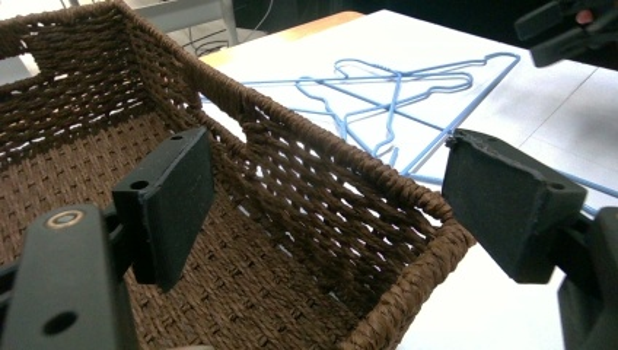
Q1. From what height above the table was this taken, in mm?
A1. 210

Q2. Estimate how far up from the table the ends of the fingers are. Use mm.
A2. 139

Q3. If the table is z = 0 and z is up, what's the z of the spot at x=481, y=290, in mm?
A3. 0

